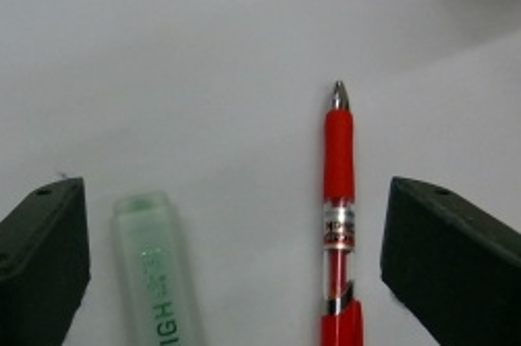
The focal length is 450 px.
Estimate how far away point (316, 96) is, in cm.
19.7
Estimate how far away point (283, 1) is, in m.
0.215
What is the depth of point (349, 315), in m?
0.156
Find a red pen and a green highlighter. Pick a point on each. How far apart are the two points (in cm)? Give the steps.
Red pen: pixel (337, 257), depth ≈ 16.4 cm
Green highlighter: pixel (165, 307), depth ≈ 15.1 cm
Difference across the image ≈ 6.3 cm
Depth difference = 16.4 - 15.1 = 1.3 cm
Straight-line distance = sqrt(difference across the image^2 + depth difference^2) = sqrt(6.3^2 + 1.3^2) = 6.4 cm
